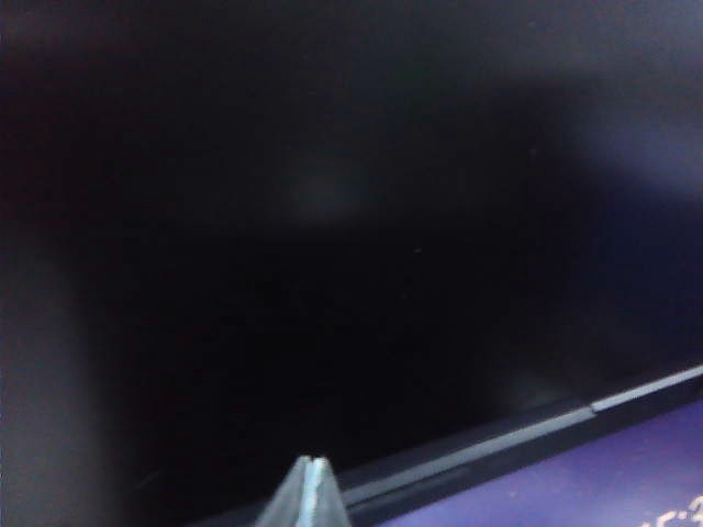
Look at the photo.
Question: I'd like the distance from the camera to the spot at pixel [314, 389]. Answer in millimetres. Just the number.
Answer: 210

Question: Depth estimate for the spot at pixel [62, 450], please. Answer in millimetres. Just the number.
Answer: 172

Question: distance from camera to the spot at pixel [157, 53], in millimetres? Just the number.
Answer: 136

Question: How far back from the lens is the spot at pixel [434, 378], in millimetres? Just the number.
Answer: 240

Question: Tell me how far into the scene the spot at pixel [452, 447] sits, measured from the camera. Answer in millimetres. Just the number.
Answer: 268

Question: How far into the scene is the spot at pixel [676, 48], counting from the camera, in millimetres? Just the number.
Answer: 216

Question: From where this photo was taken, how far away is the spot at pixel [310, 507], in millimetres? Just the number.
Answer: 78

